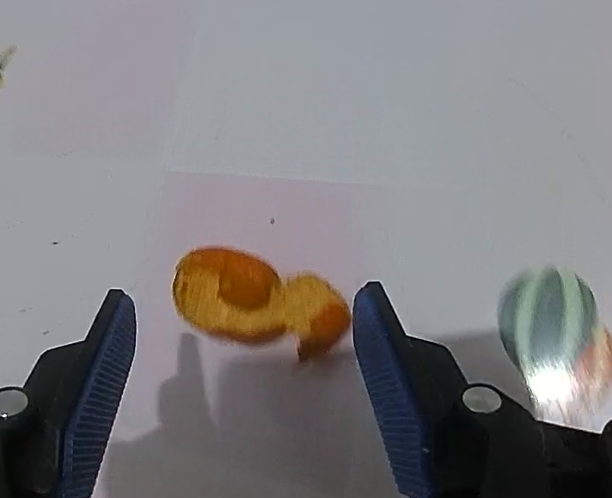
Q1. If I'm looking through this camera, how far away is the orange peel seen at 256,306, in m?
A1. 0.160 m

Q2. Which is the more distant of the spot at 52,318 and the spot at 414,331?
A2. the spot at 52,318

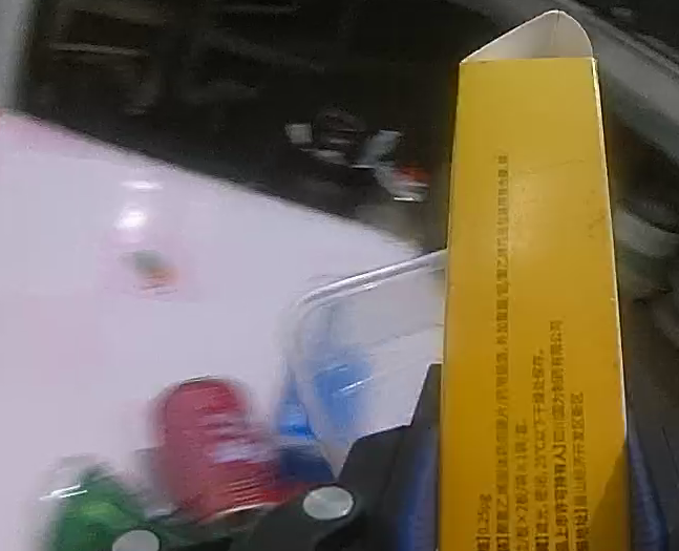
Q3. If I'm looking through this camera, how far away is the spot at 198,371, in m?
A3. 0.473 m

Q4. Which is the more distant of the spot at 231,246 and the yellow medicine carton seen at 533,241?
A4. the spot at 231,246

